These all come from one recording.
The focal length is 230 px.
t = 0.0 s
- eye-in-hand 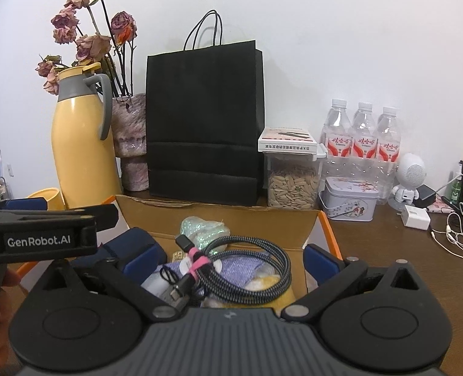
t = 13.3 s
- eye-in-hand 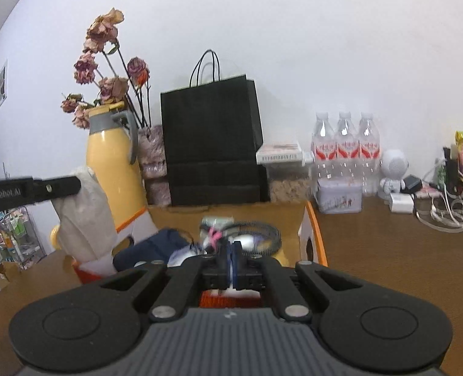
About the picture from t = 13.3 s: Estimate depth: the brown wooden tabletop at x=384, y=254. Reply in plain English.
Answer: 30.3 cm, roughly.
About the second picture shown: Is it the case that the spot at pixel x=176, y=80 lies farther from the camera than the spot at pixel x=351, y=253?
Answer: yes
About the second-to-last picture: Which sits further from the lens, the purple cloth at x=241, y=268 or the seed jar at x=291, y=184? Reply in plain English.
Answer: The farther one is the seed jar.
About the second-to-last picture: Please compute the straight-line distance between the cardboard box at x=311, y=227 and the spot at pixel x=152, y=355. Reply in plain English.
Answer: Roughly 29.6 cm in a straight line.
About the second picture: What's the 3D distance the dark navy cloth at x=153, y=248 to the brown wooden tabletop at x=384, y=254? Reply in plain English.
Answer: ~37.9 cm
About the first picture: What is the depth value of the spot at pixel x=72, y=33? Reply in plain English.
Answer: It's roughly 37.0 cm from the lens.
